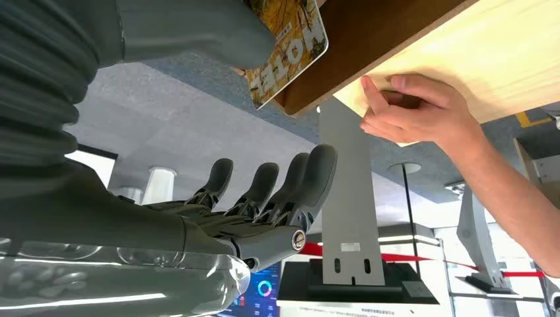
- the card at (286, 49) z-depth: 10.1 cm
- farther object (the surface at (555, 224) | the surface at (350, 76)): the surface at (555, 224)
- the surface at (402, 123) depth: 26.9 cm
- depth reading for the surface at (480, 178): 31.3 cm
